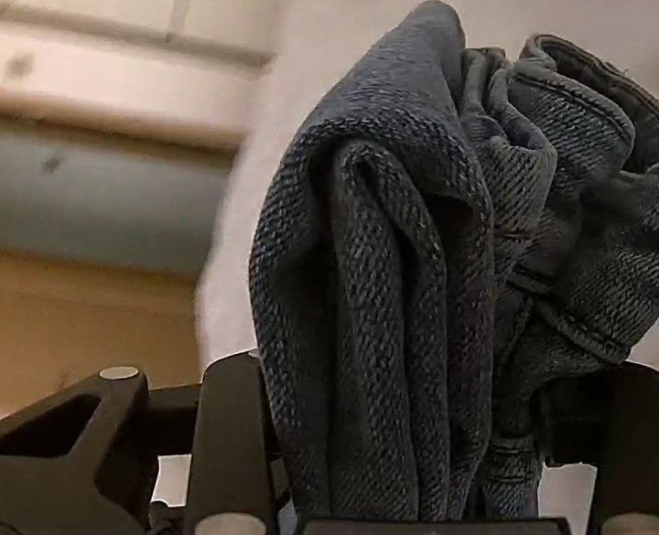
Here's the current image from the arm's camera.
[request] Would you say the spot at (3, 72) is behind the spot at (388, 447), depth-wise, from the camera's view?
[reply] yes
[request] what depth is the spot at (55, 57) at
Answer in m. Roughly is fine.
[reply] 2.3 m
[request] Of the spot at (122, 60) and the spot at (599, 172), which has the smaller depth?
[reply] the spot at (599, 172)
[request] Compute the depth of the spot at (162, 62) in camera coordinates. Answer in m. Roughly is fine.
[reply] 2.3 m
[request] Check whether the distance from the camera to the spot at (108, 328) exceeds 4 m.
[reply] no
